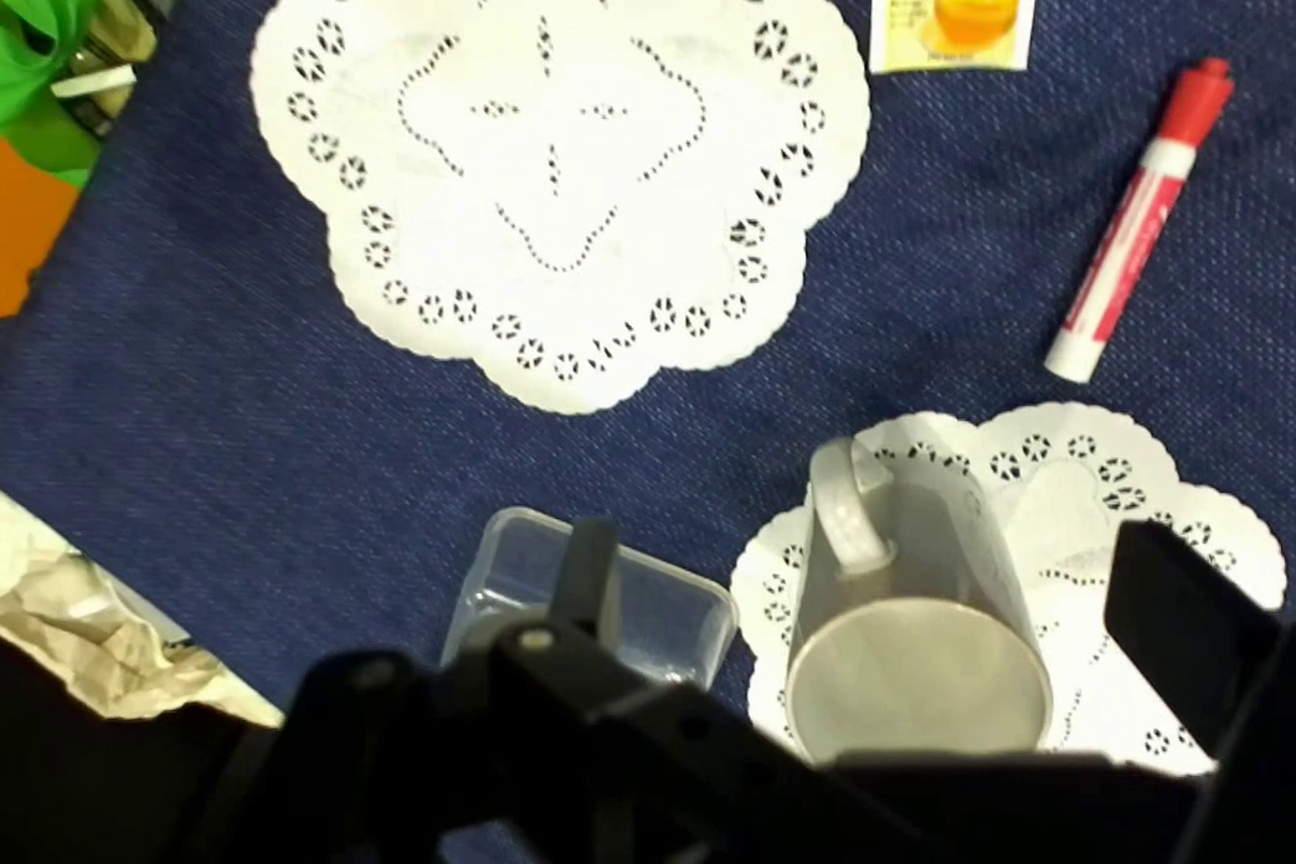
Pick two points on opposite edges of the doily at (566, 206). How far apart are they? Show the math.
True size ≈ 21.6 cm
Edge pixels: (319, 206), (832, 206)
Apparent size = 832 - 319 = 513 px
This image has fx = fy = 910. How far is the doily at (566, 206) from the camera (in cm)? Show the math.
Distance = focal length · true size / apparent size = 910 · 21.6 / 513 = 38.3 cm
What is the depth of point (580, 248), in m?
0.381
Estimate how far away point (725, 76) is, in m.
0.346
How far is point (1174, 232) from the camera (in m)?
0.348
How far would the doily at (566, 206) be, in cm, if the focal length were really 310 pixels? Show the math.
Distance = focal length · true size / apparent size = 310 · 21.6 / 513 = 13.1 cm
